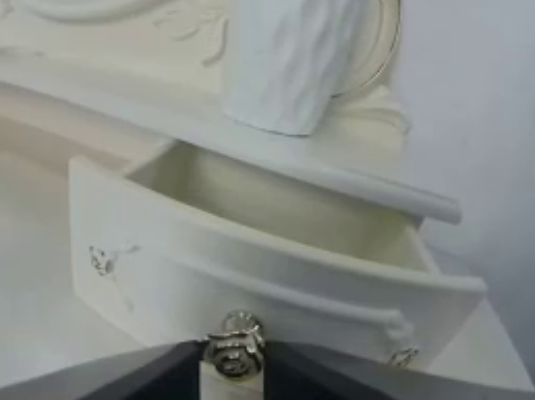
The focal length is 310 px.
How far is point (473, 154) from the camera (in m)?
0.27
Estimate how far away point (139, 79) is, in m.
0.27
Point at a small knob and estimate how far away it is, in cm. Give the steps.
Position in the image: (235, 347)
Endpoints: (217, 372), (261, 324)
Apparent span = √((261 − 217)² + (372 − 324)²) = 65 px
Physical span ≈ 2.4 cm
Depth = focal length × physical span / apparent span = 310 × 2.4 / 65 = 11.4 cm
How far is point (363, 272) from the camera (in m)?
0.10
